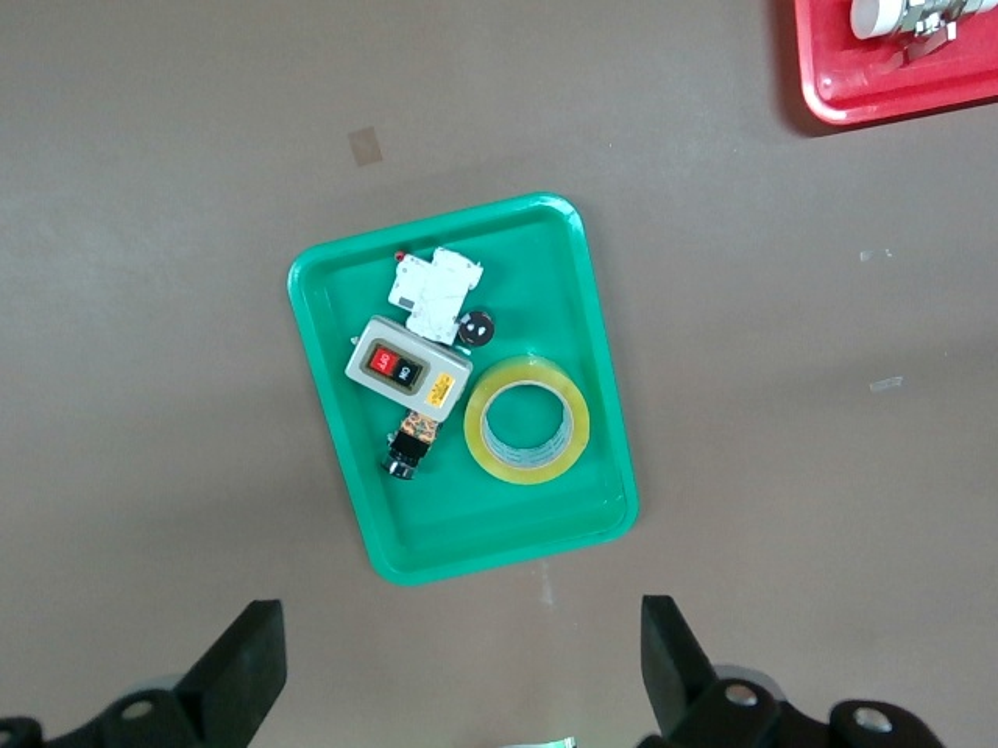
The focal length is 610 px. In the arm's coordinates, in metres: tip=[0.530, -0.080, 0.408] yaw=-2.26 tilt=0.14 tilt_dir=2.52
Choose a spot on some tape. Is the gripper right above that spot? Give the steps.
Tape: pixel (524, 466)
Spot straight below the gripper: (488, 346)
Gap right in the picture ≈ 0.031 m
Gap up in the picture ≈ -0.104 m
Picture right, in the arm's axes = (cos(yaw), sin(yaw)) = (cos(-2.26), sin(-2.26)) = (-0.636, -0.772)
Picture up, in the arm's axes = (-sin(yaw), cos(yaw)) = (0.772, -0.636)
Move = gap right · picture right + gap up · picture up = 0.031 · (-0.636, -0.772) + (-0.104) · (0.772, -0.636) = (-0.100, 0.042) m
New position = tip + move = (0.530, -0.080) + (-0.100, 0.042) = (0.430, -0.038) m
Distance to move = √((-0.100)² + 0.042²) = 0.108 m
Lined up (within 0.02 m)? 0.108 ≥ 0.02, so no
